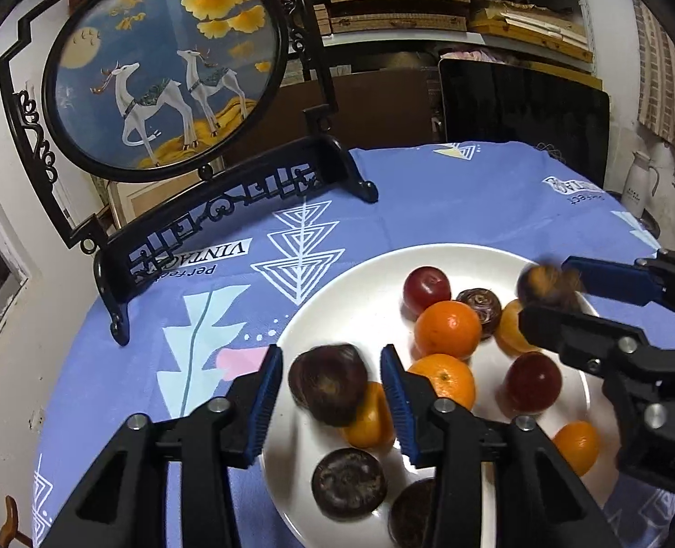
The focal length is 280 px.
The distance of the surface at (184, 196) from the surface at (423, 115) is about 95.9 centimetres.
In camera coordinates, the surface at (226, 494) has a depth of 4.6 centimetres.
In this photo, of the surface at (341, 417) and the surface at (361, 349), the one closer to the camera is the surface at (341, 417).
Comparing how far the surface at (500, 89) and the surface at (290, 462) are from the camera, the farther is the surface at (500, 89).
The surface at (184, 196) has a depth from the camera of 29.8 centimetres.
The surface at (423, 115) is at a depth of 91.9 centimetres.
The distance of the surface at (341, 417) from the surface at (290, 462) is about 4.4 centimetres.
